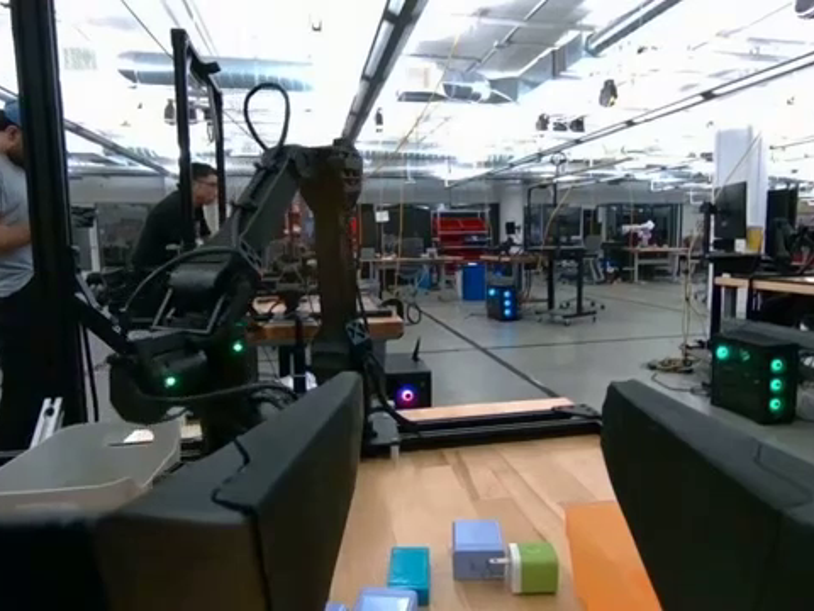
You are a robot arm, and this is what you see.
the green block at pixel (533,557) lateral position vs fingertips (centimeters; positive means left): -7
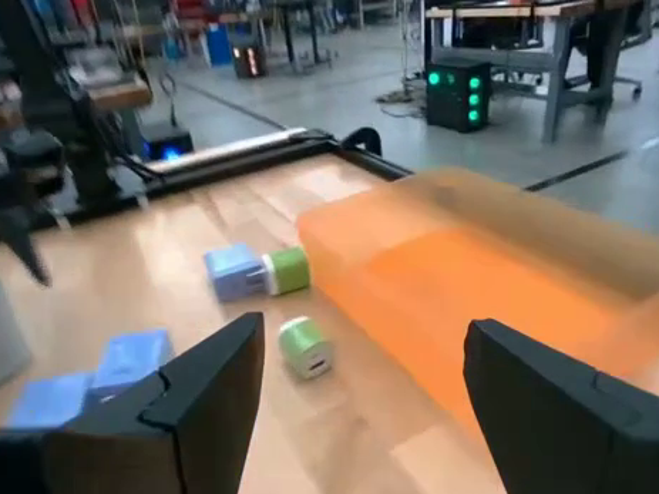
the blue plug block at pixel (235,271) lateral position vs fingertips (centimeters; count left as positive): 9
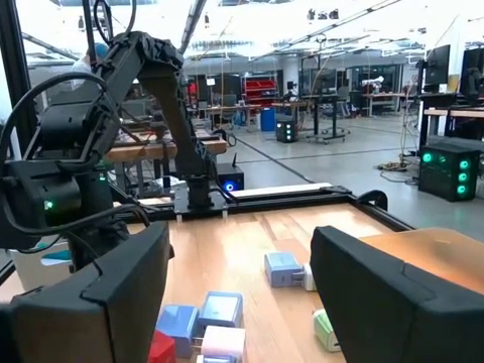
the red plug block at pixel (162,348) lateral position vs fingertips (centimeters; positive means left): 6
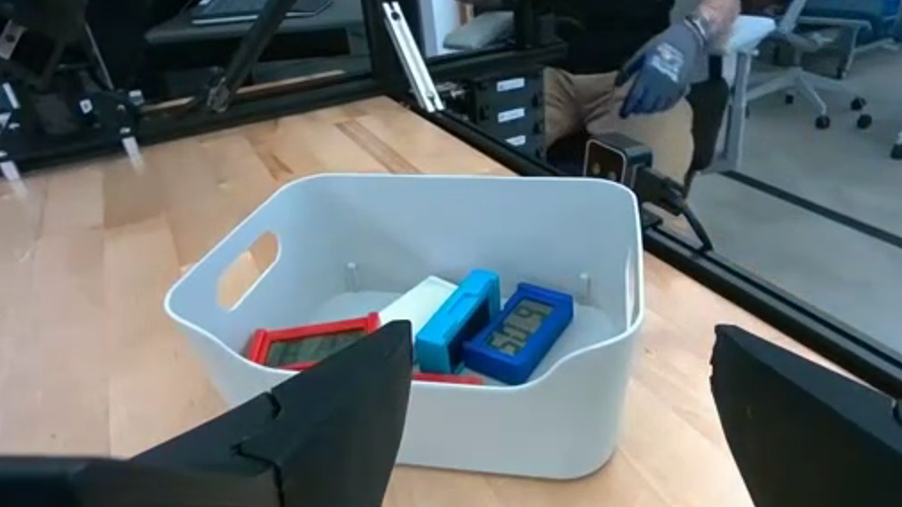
the blue plug-in charger block at pixel (470,309) lateral position vs fingertips (centimeters; count left as positive): 3
